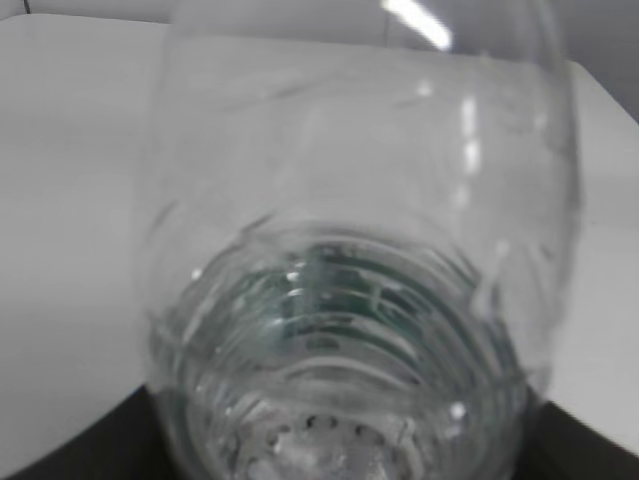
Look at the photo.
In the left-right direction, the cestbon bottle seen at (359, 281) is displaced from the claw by 1.3 cm to the right.
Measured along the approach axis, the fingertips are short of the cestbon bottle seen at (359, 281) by 8.2 cm.
